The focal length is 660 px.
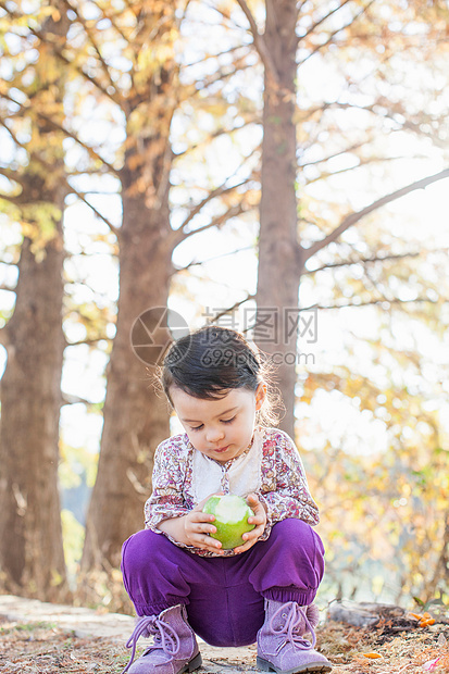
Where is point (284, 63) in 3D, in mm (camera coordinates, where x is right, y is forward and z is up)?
(436, 4828, 1993)

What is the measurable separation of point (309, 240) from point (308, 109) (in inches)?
70.5

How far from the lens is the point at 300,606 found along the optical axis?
223cm

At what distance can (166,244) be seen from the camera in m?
6.80

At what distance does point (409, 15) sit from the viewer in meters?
5.32

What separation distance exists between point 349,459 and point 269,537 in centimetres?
576

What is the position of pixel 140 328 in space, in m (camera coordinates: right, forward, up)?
(-0.82, 6.50, 0.08)

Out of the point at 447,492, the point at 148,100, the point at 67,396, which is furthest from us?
the point at 67,396

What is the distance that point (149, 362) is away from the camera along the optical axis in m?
6.39

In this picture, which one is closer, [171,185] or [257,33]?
[257,33]

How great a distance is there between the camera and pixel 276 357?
4199mm

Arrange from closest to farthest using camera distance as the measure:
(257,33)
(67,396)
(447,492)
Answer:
1. (257,33)
2. (447,492)
3. (67,396)

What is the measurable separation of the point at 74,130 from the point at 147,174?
166 cm

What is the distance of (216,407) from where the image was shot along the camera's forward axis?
2197 mm

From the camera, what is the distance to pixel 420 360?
285 inches

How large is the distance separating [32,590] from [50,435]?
6.33 ft

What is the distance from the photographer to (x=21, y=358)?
759 cm

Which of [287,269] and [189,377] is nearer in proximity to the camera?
[189,377]

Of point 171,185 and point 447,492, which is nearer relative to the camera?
point 447,492

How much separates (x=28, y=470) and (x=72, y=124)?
4013mm

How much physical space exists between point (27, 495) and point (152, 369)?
92.4 inches

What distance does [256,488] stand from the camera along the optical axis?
2375 mm

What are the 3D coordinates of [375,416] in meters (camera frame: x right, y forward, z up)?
(1.62, 7.12, -0.86)
